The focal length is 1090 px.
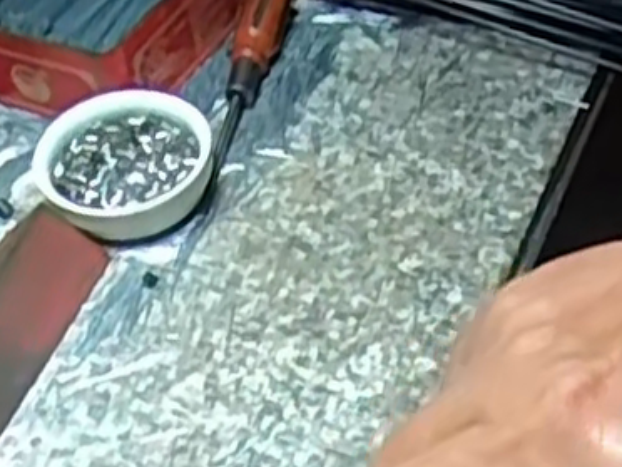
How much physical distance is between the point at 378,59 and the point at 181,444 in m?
0.231

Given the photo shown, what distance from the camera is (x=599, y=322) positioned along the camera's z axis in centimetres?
21.5

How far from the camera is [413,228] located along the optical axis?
0.450 metres

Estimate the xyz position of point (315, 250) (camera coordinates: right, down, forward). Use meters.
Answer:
(0.002, 0.007, 0.448)

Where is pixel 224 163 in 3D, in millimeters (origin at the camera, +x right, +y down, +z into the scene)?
(-39, -31, 491)

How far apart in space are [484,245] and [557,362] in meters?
0.234

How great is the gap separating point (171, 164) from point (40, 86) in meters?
0.083

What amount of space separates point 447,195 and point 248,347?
111mm

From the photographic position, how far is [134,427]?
0.394 meters

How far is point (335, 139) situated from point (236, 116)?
4.9cm

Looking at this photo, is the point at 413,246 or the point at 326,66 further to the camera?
the point at 326,66

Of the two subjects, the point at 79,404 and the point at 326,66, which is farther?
the point at 326,66

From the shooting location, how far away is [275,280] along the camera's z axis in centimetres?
43.7

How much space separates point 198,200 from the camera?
1.522 ft

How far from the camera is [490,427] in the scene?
0.684 feet

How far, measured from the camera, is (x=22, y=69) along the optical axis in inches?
19.82

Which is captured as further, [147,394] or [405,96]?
[405,96]

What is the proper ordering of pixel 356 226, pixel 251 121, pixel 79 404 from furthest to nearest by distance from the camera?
pixel 251 121 → pixel 356 226 → pixel 79 404

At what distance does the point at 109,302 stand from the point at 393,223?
12.0cm

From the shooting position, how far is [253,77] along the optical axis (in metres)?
0.511

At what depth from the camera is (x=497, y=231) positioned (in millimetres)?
445

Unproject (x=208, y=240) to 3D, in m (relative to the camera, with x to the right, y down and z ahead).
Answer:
(-0.043, 0.003, 0.456)

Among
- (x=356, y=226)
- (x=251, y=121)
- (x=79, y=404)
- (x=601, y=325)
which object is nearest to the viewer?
(x=601, y=325)
